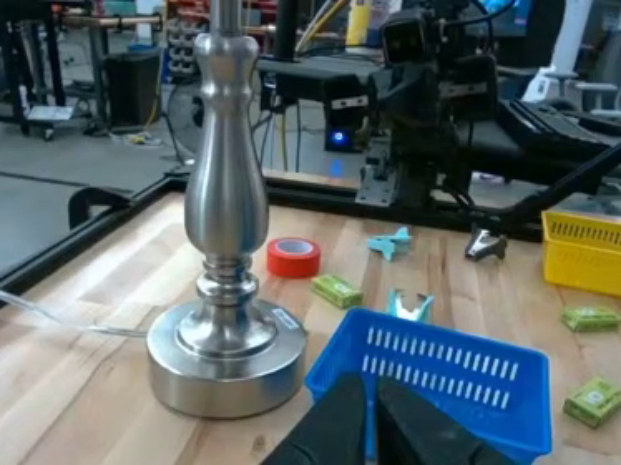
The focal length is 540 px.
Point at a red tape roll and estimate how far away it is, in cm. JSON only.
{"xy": [291, 251], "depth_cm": 61.3}
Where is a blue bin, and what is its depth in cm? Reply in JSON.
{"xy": [479, 376], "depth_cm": 41.7}
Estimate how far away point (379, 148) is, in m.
0.772
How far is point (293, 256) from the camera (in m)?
0.601
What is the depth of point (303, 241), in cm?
62.7
